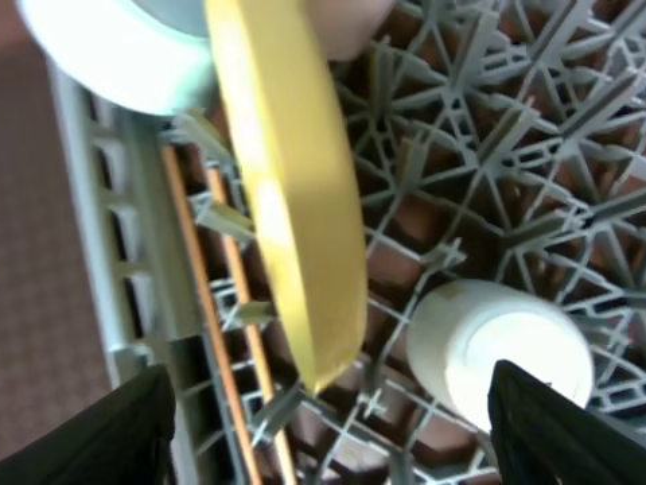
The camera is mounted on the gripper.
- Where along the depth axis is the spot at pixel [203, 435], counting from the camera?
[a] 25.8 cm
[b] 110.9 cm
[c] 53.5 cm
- [a] 25.8 cm
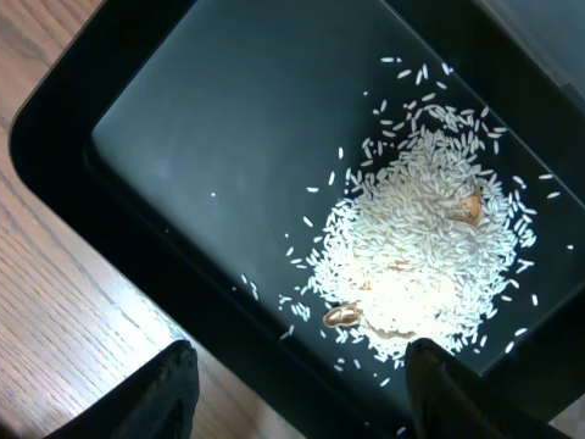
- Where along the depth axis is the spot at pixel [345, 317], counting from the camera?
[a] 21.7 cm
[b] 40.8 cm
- [a] 21.7 cm
